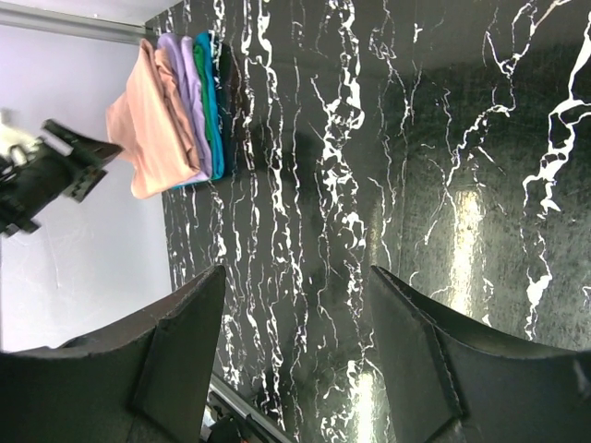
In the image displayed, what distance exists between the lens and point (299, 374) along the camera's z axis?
54.3 centimetres

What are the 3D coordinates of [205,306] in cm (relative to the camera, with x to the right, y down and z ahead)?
(-3.1, 2.7, 11.9)

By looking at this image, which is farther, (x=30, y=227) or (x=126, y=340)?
(x=30, y=227)

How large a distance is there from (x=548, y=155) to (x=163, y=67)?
0.513 metres

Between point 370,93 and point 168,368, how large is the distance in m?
0.346

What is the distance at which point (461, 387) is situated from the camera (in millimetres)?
65

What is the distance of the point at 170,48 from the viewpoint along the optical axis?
551 mm

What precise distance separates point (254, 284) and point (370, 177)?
0.953 feet

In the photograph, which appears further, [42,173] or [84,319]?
[84,319]

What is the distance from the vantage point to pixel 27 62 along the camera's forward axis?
634 mm

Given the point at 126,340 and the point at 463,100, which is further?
the point at 463,100

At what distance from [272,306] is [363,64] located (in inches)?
14.41

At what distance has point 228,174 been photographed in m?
0.587

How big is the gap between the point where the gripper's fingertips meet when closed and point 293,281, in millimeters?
371

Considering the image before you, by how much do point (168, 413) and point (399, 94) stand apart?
337 mm

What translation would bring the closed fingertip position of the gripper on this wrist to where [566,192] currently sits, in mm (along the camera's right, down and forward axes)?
(199, -44, 115)

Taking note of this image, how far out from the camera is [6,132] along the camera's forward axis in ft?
1.720

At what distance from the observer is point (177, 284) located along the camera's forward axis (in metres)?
0.816

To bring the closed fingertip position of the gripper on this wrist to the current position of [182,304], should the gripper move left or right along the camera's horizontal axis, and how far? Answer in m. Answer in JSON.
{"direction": "left", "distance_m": 0.031}

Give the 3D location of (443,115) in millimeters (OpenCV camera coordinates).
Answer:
(128, -97, 320)

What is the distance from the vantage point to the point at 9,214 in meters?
0.477

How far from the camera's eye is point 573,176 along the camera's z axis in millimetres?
259

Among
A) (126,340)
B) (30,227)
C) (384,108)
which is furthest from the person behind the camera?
(30,227)

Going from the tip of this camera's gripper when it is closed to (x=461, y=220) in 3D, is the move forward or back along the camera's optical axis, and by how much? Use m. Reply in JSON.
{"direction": "forward", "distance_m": 0.176}

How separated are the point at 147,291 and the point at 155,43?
53.7 centimetres

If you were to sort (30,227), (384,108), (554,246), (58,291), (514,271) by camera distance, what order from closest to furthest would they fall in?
(554,246), (514,271), (384,108), (30,227), (58,291)

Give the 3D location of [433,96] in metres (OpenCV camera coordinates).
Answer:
(0.121, -0.116, 0.323)
